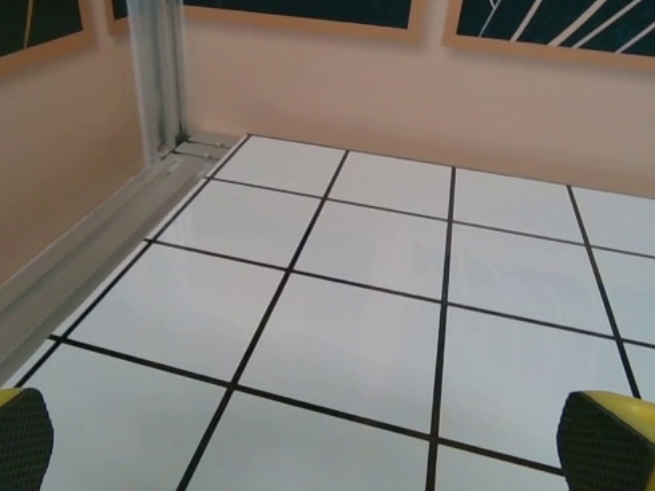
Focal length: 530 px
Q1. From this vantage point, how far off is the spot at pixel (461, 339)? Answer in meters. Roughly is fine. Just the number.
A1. 0.31

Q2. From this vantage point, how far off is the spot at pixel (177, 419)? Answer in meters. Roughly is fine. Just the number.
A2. 0.25

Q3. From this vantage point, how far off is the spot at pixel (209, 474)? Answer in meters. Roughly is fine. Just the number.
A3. 0.23

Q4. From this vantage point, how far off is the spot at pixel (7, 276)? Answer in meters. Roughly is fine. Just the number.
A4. 0.37

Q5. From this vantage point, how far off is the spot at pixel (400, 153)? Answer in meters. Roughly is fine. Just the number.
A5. 0.52

